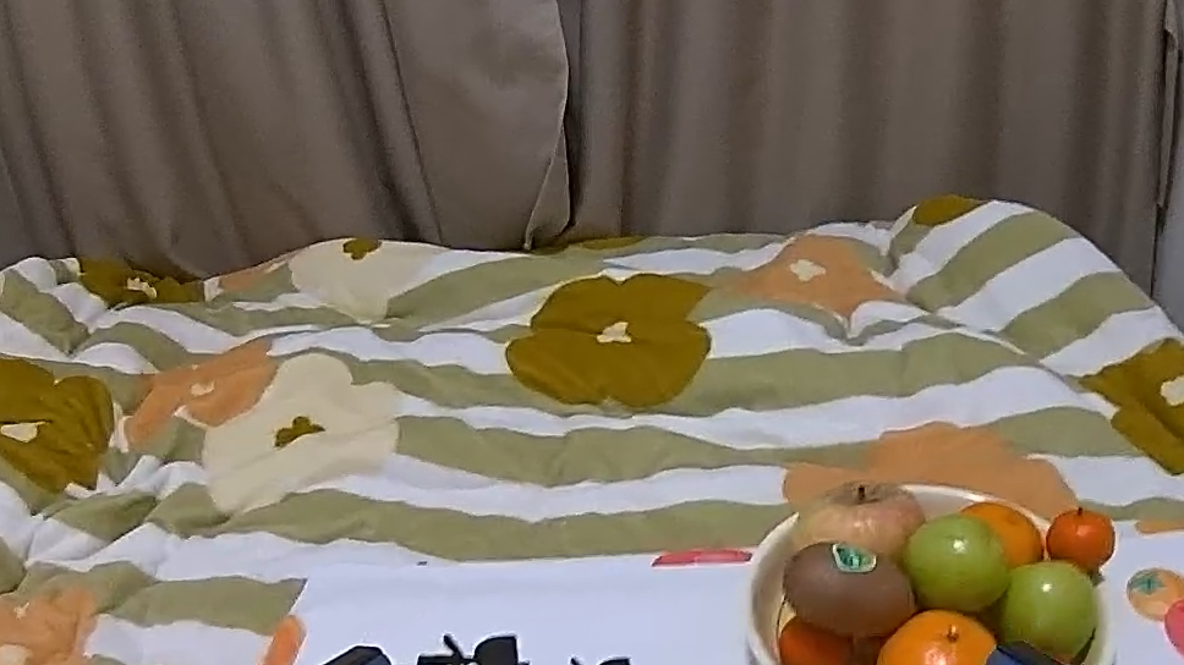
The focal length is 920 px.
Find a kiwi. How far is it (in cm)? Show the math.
Position in the image: (839, 588)
Endpoints: (784, 569), (913, 612)
Span in pixels = √((913 − 784)² + (612 − 569)²) = 136 px
Physical span ≈ 6.5 cm
Depth = focal length × physical span / span in pixels = 920 × 6.5 / 136 = 44.0 cm
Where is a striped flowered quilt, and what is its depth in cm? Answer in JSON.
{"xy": [133, 477], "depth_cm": 92.6}
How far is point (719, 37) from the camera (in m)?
1.323
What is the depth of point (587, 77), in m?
1.295
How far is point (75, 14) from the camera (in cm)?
120.1
